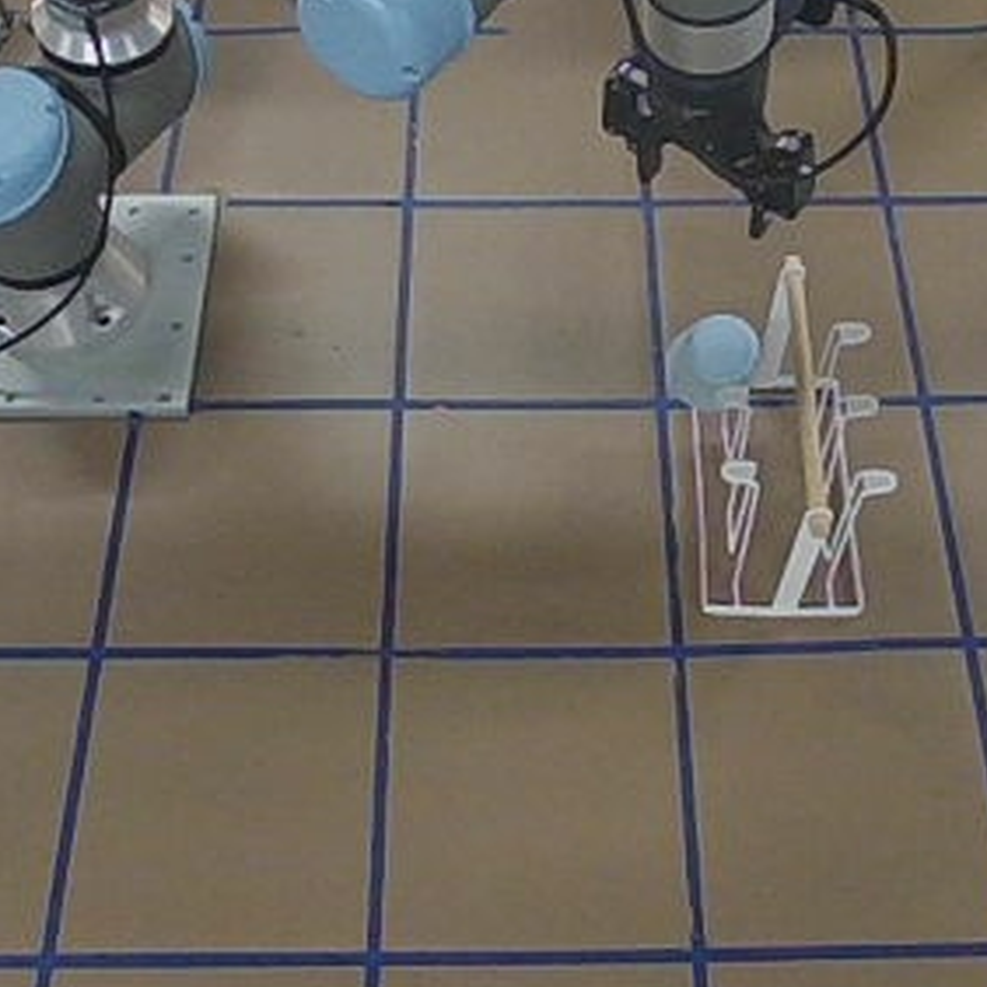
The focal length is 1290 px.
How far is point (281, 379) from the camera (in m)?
1.20
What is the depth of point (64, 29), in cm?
104.3
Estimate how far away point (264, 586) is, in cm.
109.4
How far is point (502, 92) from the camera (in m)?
1.38
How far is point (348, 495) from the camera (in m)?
1.14
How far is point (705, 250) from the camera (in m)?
1.27
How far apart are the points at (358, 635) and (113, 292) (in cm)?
38.9
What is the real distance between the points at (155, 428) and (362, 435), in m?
0.19
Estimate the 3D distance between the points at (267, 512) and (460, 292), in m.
0.29
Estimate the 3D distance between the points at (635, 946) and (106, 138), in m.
0.77
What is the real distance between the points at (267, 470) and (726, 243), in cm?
49.7
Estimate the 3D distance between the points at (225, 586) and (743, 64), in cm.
61.5
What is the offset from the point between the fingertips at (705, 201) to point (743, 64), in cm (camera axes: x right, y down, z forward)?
-0.3, -4.1, -18.0
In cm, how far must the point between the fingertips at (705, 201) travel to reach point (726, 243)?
36.0
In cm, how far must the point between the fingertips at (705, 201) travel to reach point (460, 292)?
37.9
